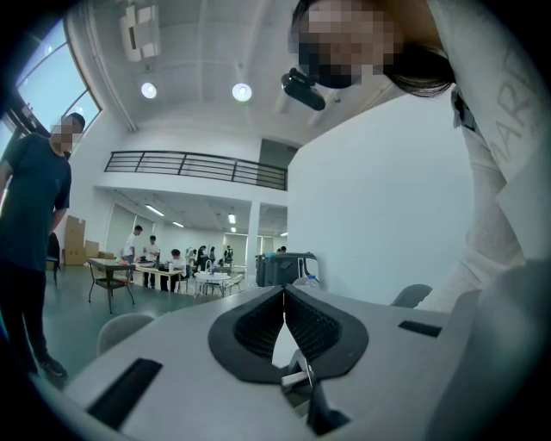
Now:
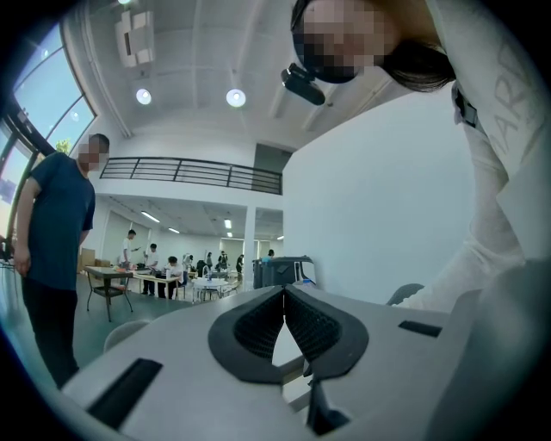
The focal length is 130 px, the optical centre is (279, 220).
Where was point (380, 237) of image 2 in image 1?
[386, 235]
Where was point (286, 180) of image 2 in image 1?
[291, 176]
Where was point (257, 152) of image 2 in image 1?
[263, 148]
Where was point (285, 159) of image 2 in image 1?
[290, 155]
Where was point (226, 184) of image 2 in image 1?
[231, 179]
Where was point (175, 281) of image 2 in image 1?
[177, 274]
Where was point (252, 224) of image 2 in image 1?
[256, 220]
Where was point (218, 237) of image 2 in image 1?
[222, 232]
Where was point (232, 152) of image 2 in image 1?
[237, 147]
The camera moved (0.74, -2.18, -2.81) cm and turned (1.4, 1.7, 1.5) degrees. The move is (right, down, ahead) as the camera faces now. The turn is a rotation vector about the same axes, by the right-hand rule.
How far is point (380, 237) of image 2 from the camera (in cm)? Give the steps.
In image 1: (386, 235)
Lens distortion: too large to triangulate
Depth by eye ≈ 112.4 cm
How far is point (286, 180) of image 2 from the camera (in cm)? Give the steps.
In image 1: (291, 176)
Lens distortion: small
Corrected for the turn = (291, 176) rotated by (-1.4, -1.7, -1.5) degrees = (286, 179)
Disparity in y = 179 - 180 = -1 px, too small to triangulate
Depth by eye ≈ 350.5 cm
